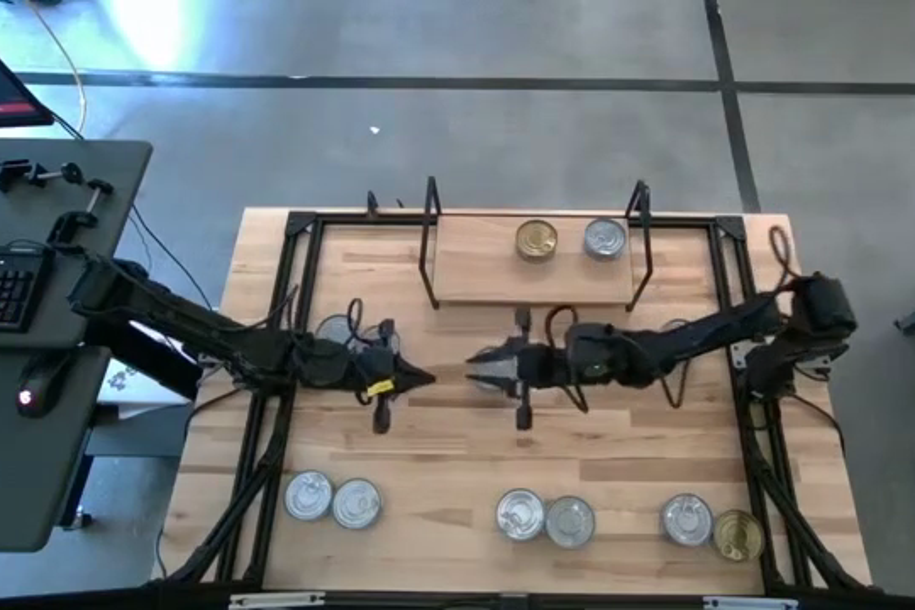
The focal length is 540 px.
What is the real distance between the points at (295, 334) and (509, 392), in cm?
33.5
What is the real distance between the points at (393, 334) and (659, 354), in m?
0.415
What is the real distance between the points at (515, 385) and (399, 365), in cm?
20.0
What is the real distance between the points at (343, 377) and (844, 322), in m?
0.691
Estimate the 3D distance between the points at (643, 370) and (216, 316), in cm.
61.0
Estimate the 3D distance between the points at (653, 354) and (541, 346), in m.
0.158
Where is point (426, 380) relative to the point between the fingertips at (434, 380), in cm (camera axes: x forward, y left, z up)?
-1.4, 1.2, 0.2
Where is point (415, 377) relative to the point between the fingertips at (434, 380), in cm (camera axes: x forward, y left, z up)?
-0.8, 3.0, 0.7
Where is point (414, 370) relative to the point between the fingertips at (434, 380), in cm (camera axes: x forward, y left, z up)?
-1.9, 3.1, 1.9
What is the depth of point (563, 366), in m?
0.769
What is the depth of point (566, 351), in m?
0.780
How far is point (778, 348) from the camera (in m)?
0.833
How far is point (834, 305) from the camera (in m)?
0.673
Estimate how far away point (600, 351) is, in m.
0.697
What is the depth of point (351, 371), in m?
0.831
